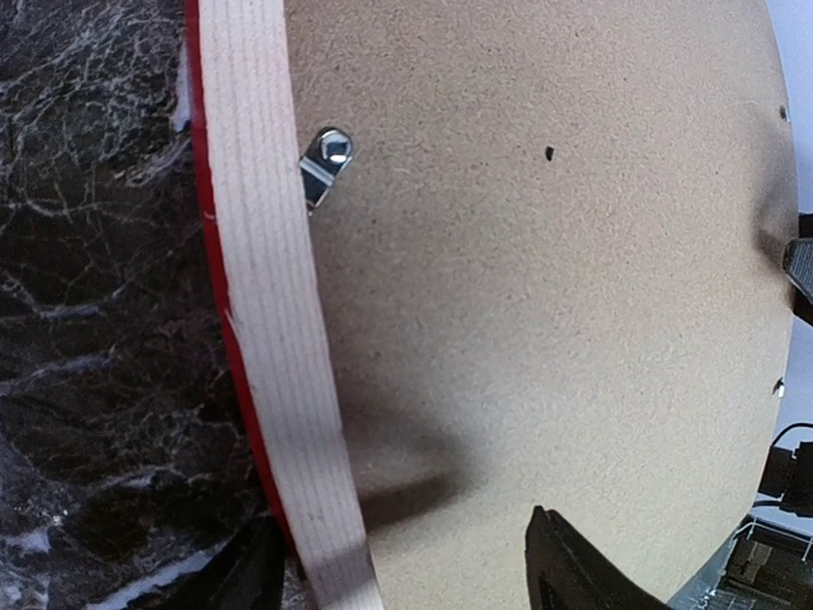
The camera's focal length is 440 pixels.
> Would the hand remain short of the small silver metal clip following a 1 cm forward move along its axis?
Yes.
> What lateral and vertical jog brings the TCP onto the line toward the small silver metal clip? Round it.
Left 2 cm; up 8 cm.
